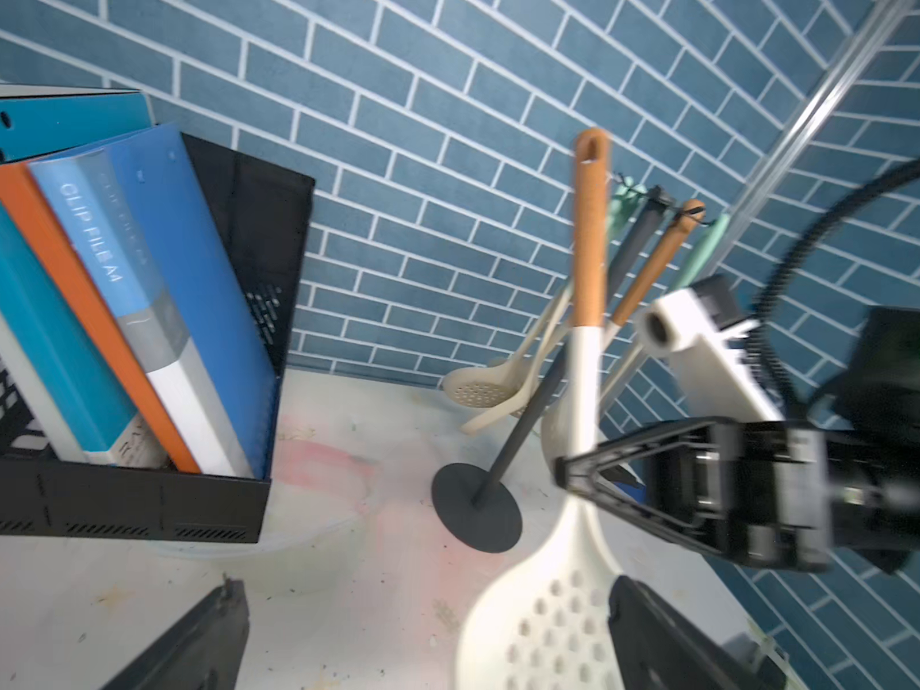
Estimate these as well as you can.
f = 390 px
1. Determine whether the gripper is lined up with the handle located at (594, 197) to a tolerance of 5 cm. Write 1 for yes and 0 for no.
0
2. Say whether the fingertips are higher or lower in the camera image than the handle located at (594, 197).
Lower.
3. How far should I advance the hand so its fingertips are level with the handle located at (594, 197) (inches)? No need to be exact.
6 in.
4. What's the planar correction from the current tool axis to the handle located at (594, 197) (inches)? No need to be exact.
Right: 3 in, up: 3 in.
